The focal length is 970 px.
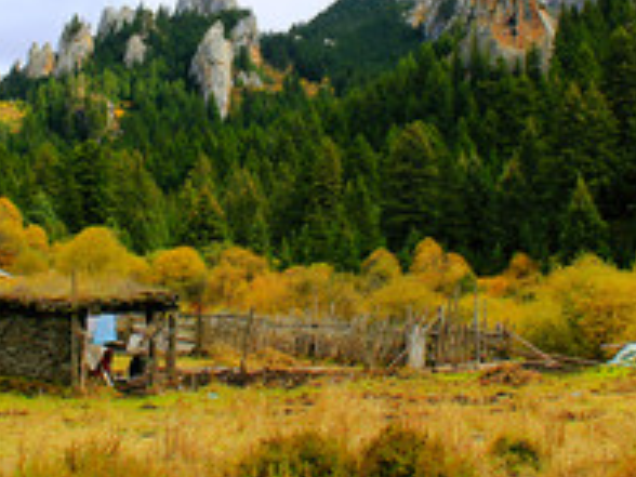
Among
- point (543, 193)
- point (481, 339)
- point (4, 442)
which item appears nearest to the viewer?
point (4, 442)

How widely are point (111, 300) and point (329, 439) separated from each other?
13.7 m

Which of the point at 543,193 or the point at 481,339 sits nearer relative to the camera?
the point at 481,339

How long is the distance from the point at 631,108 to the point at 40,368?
66032mm

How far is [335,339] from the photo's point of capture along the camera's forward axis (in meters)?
34.0

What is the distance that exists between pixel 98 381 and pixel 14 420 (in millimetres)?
6621

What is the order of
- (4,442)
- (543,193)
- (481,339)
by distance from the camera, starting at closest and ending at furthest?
(4,442)
(481,339)
(543,193)

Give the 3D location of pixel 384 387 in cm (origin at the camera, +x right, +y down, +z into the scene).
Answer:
(142, 341, 2350)

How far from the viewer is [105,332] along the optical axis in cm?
2404

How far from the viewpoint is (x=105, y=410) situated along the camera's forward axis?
1885 cm

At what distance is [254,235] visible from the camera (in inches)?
3106

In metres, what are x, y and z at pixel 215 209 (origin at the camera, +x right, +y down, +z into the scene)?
(-8.67, -2.51, 79.32)

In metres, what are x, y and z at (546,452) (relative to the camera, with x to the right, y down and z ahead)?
(2.64, 2.49, 12.29)

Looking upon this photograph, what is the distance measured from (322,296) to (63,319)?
33542 millimetres

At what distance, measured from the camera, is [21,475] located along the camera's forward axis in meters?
8.71

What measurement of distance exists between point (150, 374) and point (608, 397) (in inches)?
414

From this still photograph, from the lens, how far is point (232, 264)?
64.9 meters

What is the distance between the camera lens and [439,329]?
33341 mm

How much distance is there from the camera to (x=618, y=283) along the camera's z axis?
40.7m

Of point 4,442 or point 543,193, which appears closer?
point 4,442

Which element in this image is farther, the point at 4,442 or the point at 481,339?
the point at 481,339

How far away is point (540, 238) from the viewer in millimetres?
69469

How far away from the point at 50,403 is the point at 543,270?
51487 mm
